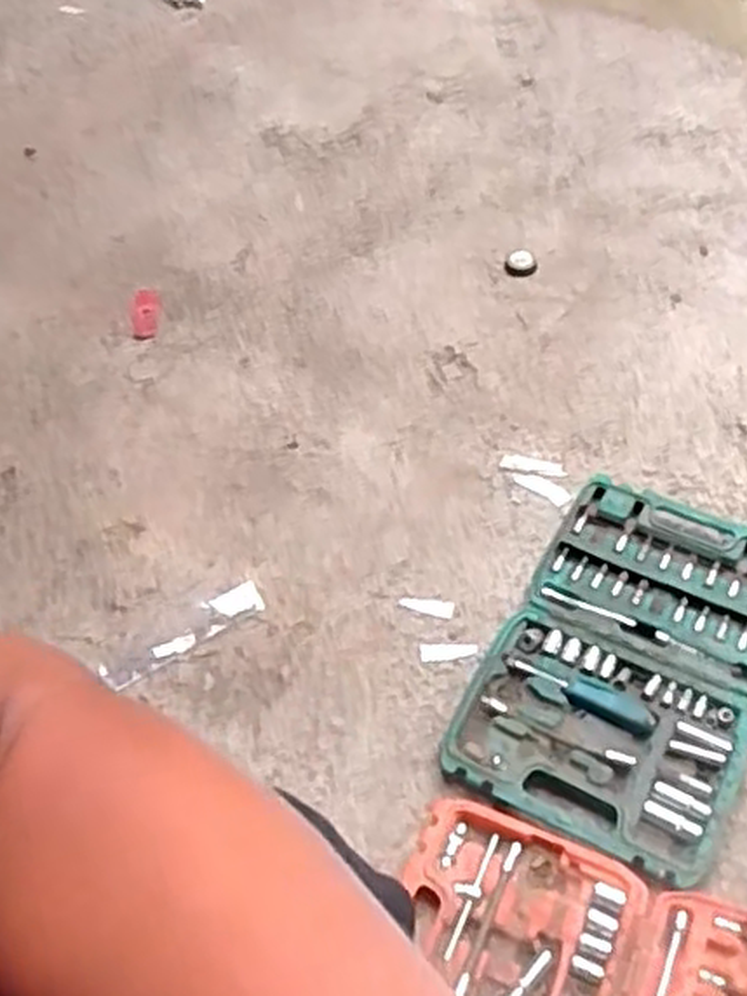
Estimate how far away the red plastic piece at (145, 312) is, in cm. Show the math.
Endpoints: (147, 289), (142, 340)
True size ≈ 7.1 cm
Size in the image = √((147 − 142)² + (340 − 289)²) = 51 px
Focal length ≈ 970 px
Distance from the camera = focal length × true size ÷ size in the image = 970 × 7.1 ÷ 51 = 135.0 cm
